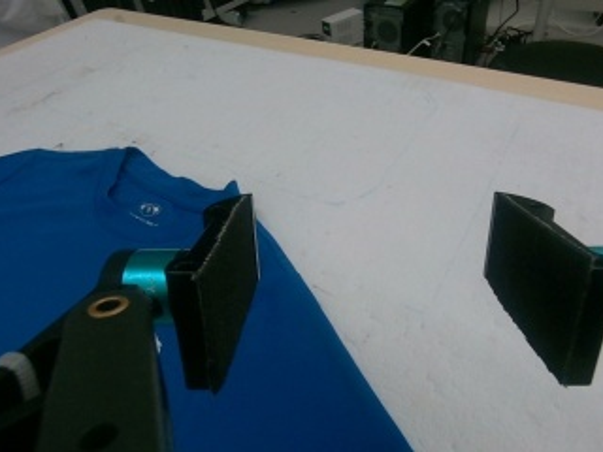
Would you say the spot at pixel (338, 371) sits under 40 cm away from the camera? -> yes
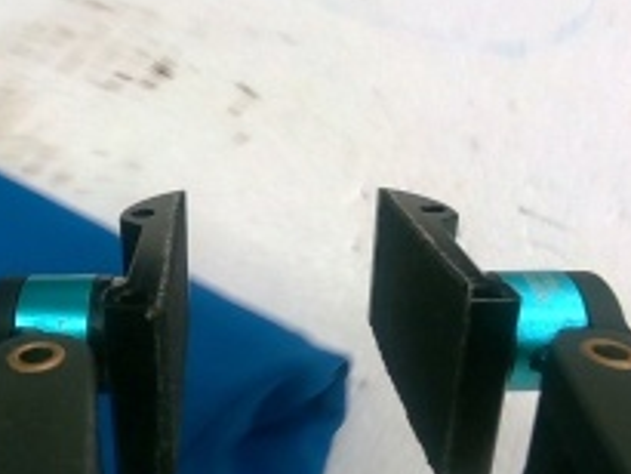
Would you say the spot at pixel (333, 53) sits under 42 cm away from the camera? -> yes
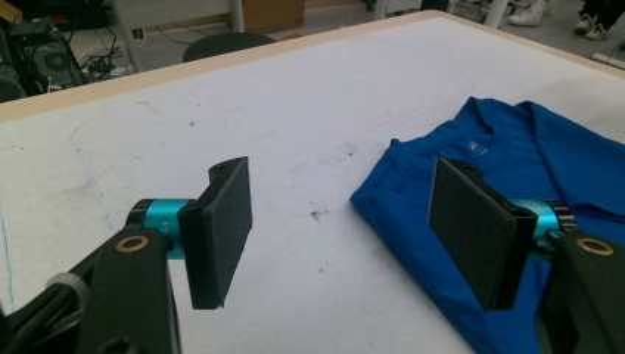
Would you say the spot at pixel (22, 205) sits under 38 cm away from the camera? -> yes
